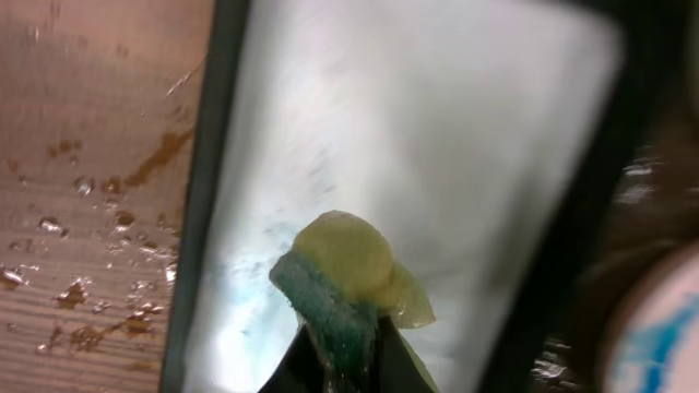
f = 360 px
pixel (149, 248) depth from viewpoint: 183 mm
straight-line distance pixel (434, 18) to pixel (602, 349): 241 mm
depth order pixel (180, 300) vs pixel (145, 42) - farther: pixel (180, 300)
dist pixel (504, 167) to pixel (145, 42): 184 mm
